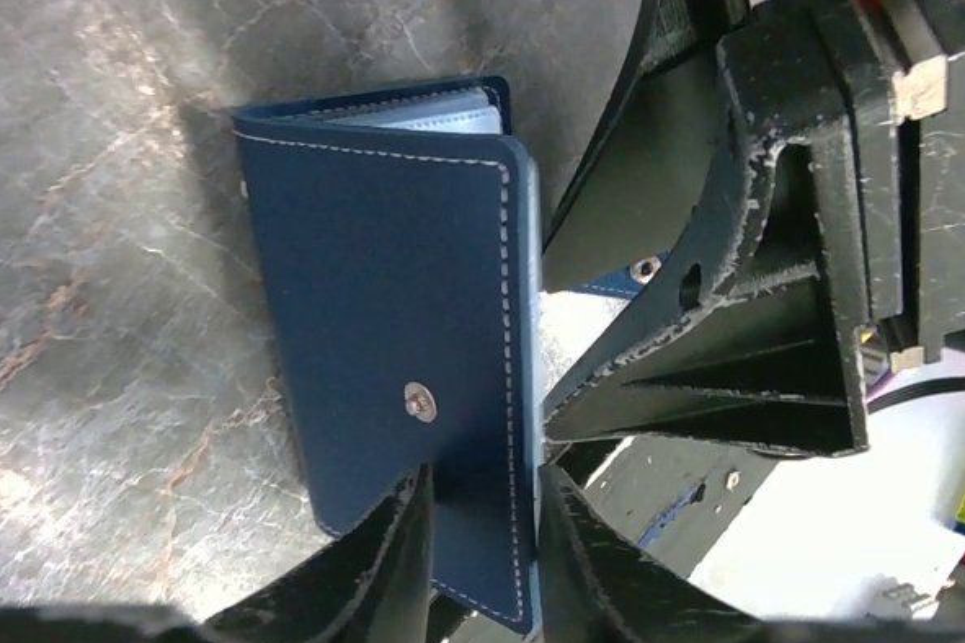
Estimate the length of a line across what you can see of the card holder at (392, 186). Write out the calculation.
Real size ~ 12.1 cm
Edge pixels: (377, 91), (446, 592)
Apparent size = sqrt((446 - 377)**2 + (592 - 91)**2) = 506 px
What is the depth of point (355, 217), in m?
0.138
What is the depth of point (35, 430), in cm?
15.2
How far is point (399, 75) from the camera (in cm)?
17.6
